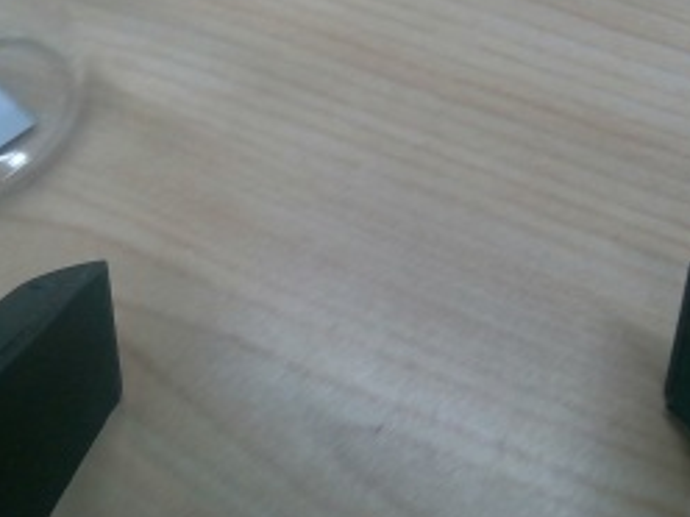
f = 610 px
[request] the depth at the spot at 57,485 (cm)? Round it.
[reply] 7 cm
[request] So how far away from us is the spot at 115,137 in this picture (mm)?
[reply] 125 mm
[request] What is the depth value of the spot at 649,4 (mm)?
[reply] 141 mm
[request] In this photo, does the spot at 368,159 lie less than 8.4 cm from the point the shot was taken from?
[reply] no
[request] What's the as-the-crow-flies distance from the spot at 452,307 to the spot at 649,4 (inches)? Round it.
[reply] 4 in
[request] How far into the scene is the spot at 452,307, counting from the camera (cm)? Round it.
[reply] 11 cm
